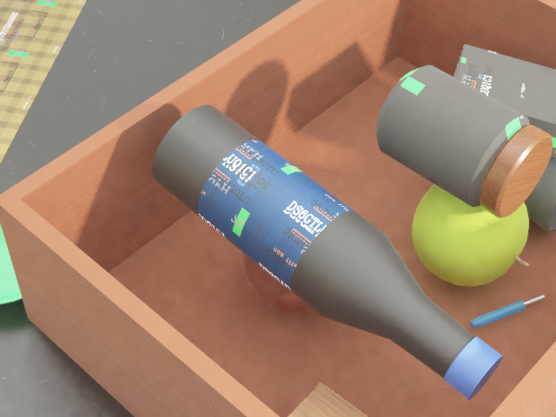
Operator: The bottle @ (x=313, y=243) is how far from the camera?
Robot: 53.0 centimeters.
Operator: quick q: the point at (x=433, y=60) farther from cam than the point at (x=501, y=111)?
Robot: Yep.
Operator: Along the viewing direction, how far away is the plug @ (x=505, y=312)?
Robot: 64.2 centimeters.
